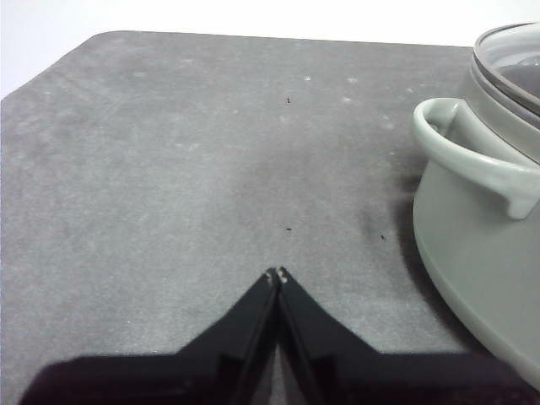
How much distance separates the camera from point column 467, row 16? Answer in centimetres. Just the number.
69.6
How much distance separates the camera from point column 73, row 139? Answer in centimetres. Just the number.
39.7
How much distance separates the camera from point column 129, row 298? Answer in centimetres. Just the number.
24.5
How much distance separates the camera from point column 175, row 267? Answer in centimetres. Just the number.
26.7
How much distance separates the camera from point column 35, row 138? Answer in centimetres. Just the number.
39.5
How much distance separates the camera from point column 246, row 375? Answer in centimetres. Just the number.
7.8
